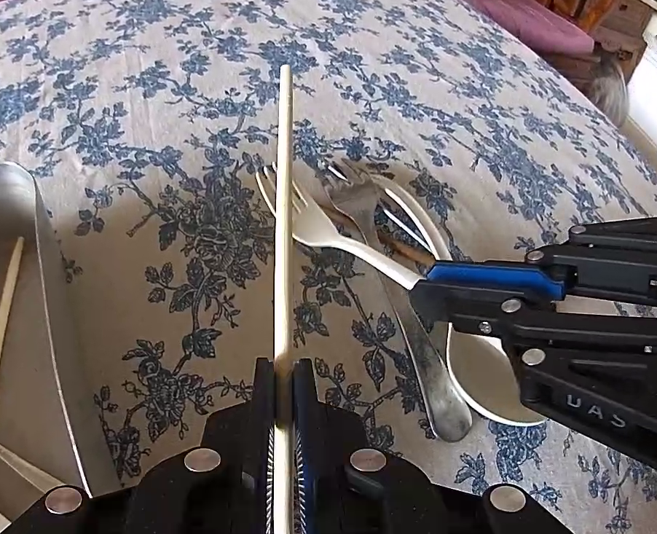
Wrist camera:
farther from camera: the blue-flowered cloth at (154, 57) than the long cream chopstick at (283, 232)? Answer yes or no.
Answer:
yes
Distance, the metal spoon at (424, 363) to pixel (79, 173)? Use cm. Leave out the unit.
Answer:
22.0
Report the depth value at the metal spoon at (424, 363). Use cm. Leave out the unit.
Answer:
20.7
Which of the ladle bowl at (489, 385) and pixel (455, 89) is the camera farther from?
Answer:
pixel (455, 89)
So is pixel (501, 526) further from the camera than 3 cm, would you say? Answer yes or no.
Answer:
yes
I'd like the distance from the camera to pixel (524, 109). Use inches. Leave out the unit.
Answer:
15.0
